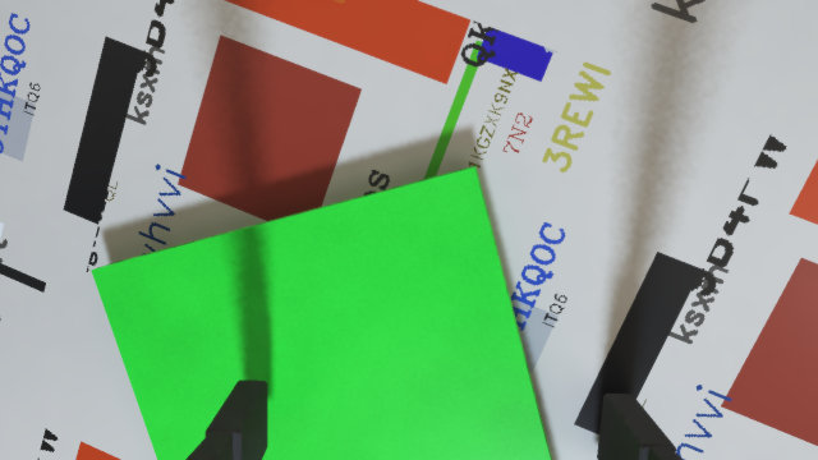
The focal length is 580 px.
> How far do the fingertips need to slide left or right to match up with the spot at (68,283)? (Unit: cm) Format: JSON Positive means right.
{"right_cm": -10.7}
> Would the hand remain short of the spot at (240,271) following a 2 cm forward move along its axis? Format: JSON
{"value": false}
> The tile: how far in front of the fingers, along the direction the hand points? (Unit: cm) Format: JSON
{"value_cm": 0.5}
